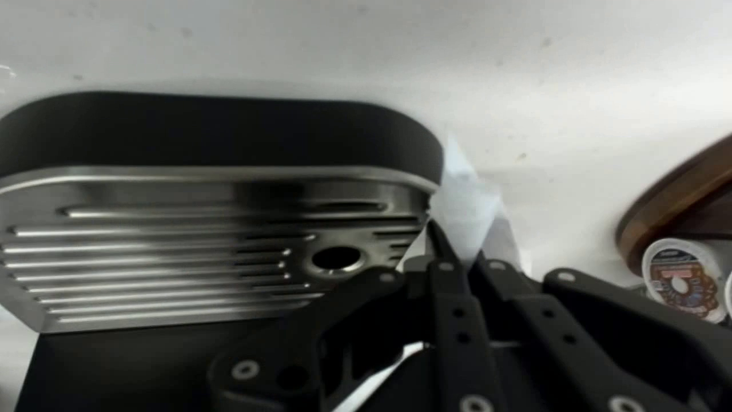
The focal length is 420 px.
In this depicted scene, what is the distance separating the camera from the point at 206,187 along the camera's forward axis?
5.62 inches

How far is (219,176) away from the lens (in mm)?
140

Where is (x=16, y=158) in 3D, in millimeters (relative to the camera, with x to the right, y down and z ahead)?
(-112, -16, 134)

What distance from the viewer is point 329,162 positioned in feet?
0.482

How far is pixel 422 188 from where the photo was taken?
16.1 cm

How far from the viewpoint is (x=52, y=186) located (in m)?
0.132

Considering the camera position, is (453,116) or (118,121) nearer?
(118,121)

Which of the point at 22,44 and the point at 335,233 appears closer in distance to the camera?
the point at 22,44

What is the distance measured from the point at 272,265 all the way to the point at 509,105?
126mm

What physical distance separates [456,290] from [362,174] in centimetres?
5.5

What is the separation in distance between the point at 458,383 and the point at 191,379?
178mm

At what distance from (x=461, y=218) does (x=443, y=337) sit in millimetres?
73

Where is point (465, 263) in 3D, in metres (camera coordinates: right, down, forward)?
(0.032, 0.019, 0.140)

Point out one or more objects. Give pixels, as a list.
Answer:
- napkin (470, 206)

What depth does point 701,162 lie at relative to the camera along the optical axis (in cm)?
23.1

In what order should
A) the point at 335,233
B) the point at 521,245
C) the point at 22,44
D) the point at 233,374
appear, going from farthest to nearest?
the point at 521,245, the point at 335,233, the point at 22,44, the point at 233,374

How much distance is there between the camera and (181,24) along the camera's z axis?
0.428 feet

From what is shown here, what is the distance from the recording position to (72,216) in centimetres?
14.4
